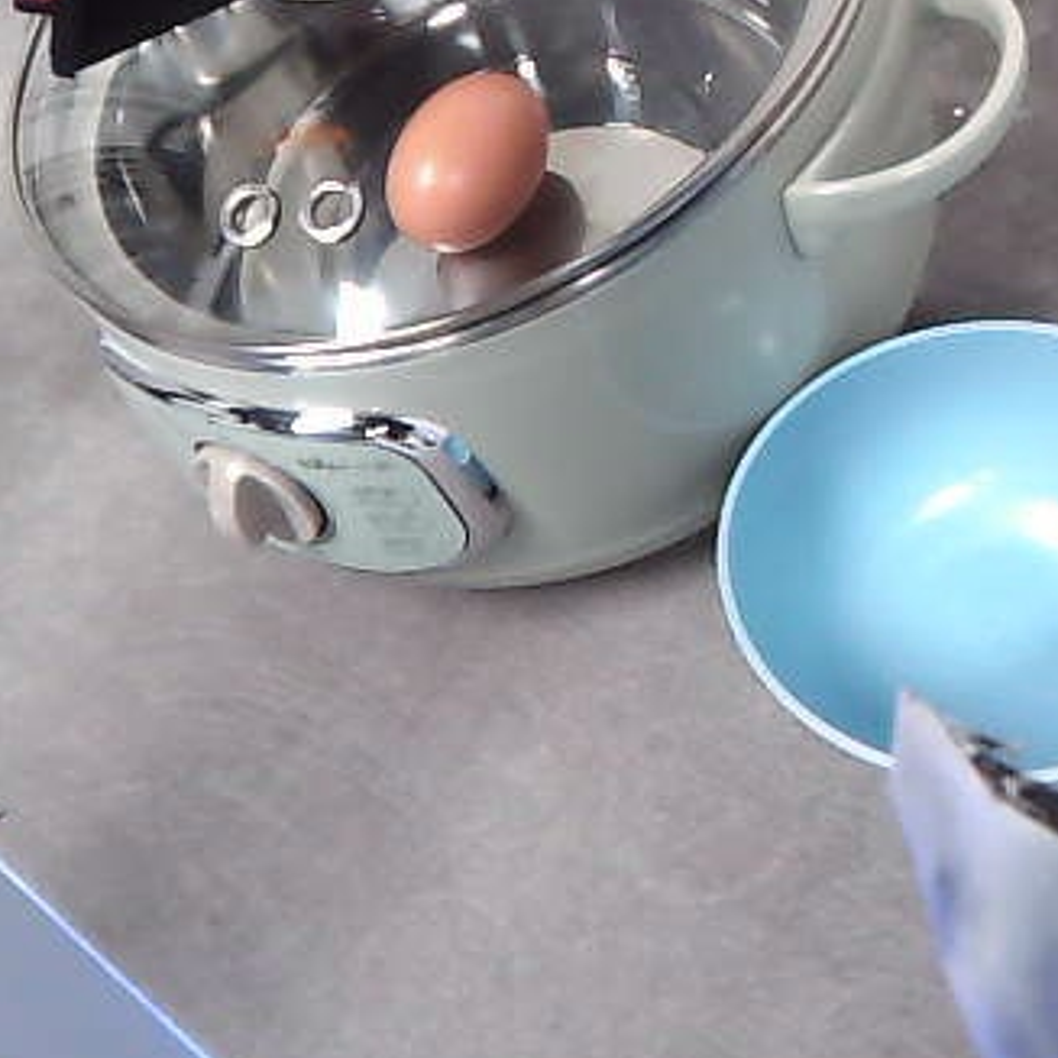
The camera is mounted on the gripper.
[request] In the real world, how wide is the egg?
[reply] 56mm
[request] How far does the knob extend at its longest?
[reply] 35mm
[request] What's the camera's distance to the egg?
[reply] 417mm
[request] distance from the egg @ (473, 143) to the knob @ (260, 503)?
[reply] 124mm
